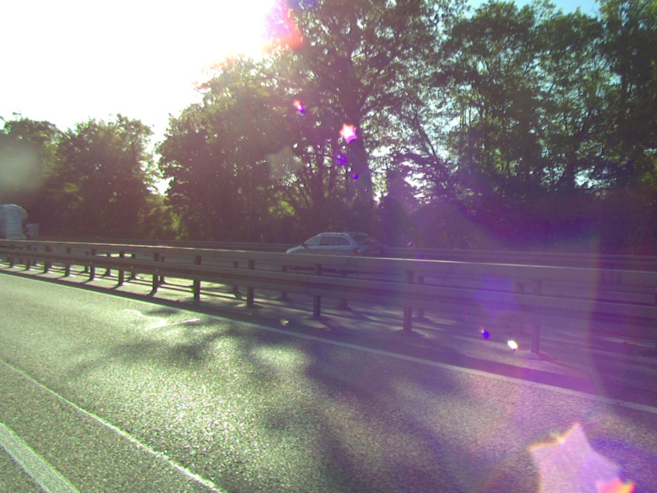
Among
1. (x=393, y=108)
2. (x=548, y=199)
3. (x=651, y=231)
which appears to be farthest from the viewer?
(x=393, y=108)

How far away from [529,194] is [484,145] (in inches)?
205

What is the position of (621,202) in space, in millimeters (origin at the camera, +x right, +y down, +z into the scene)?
(11528, -1681, 20345)

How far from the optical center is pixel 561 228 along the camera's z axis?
863 inches

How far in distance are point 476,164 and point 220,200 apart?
21.8 meters

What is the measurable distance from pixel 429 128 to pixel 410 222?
6286 millimetres

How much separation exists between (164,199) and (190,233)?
10926mm

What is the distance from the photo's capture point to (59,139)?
2369 inches

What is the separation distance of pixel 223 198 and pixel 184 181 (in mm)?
4109

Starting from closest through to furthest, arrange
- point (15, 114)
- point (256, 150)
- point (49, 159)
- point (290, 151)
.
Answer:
point (290, 151) → point (256, 150) → point (49, 159) → point (15, 114)

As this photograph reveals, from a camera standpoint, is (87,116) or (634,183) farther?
(87,116)

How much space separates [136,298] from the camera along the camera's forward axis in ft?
38.4

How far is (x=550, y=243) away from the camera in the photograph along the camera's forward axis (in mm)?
23528

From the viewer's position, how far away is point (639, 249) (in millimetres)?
19704

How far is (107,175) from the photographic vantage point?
53.7 m

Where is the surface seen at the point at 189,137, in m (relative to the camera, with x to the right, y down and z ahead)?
(-11.69, -9.06, 47.91)

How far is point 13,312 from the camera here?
10.1 m

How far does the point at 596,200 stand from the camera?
21.7 meters

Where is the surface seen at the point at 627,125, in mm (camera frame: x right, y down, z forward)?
(12891, -5065, 22143)

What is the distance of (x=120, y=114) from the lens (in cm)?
5599

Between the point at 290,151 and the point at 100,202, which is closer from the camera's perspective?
the point at 290,151

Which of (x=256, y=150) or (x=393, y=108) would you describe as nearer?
(x=393, y=108)

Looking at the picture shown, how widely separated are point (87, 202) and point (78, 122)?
1326 centimetres
